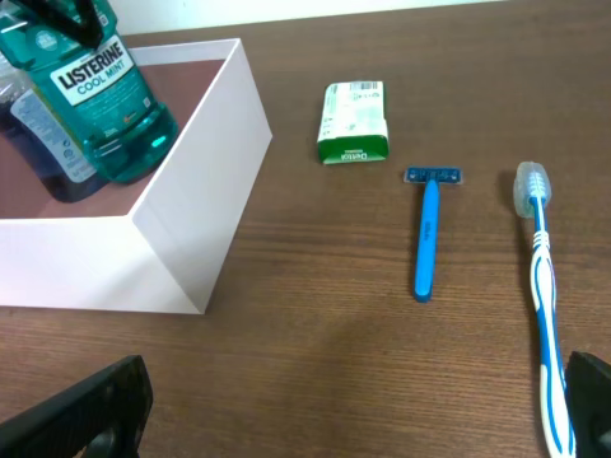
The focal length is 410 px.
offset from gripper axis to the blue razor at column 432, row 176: 6.2 cm right, 2.3 cm down
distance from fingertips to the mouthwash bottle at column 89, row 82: 28.5 cm
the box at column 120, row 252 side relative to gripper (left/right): left
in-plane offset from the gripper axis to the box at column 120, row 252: 12.0 cm left, 3.1 cm down
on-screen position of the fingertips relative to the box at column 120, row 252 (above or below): below
